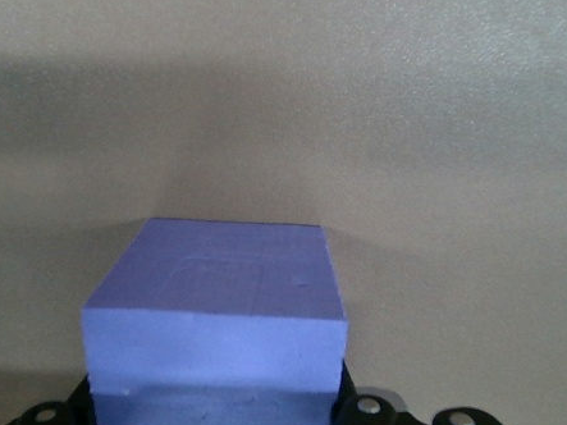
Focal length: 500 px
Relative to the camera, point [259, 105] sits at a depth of 15.7 cm.
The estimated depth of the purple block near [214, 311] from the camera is 11.2 cm.
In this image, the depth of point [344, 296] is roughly 17.6 cm.
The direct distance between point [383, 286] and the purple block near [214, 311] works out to 8.1 cm.
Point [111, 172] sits 16.2 cm from the camera.
